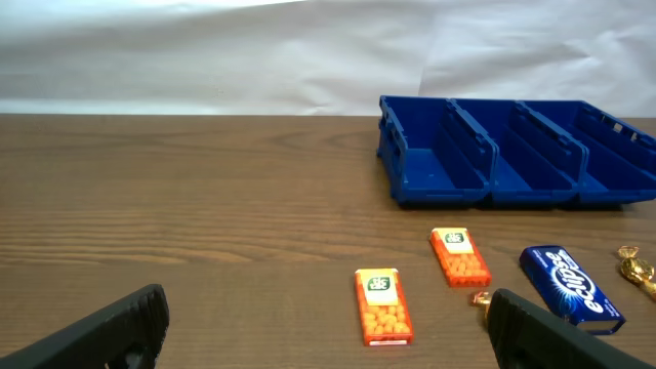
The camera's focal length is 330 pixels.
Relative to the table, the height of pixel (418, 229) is 0.00 m.
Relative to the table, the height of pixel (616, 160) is 0.05 m.
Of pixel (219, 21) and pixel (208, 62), pixel (219, 21) is higher.
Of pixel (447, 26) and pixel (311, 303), pixel (447, 26) is higher.
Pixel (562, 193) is 0.03 m above the table.
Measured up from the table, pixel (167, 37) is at 0.13 m.
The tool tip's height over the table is 0.16 m.
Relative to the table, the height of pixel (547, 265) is 0.02 m.
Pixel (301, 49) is 0.11 m above the table.
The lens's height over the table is 0.24 m.
